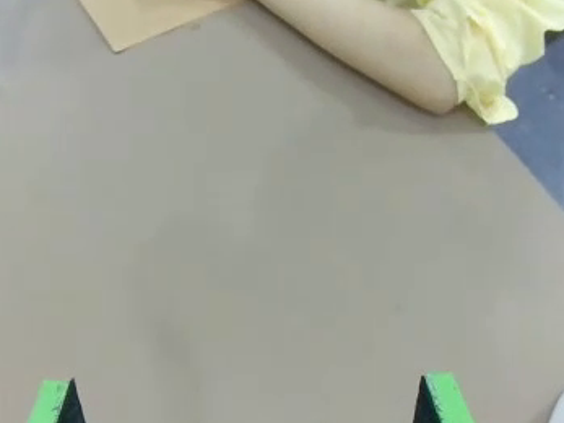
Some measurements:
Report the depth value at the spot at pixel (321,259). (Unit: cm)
Close to 50.0 centimetres.

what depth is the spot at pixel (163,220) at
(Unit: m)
I'd estimate 0.503 metres.

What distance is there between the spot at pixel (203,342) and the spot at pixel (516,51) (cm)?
The distance is about 40.6 centimetres.

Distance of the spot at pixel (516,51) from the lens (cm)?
Depth: 54.6 centimetres.

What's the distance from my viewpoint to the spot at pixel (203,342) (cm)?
Around 45.9 centimetres.

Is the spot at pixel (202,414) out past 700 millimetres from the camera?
no

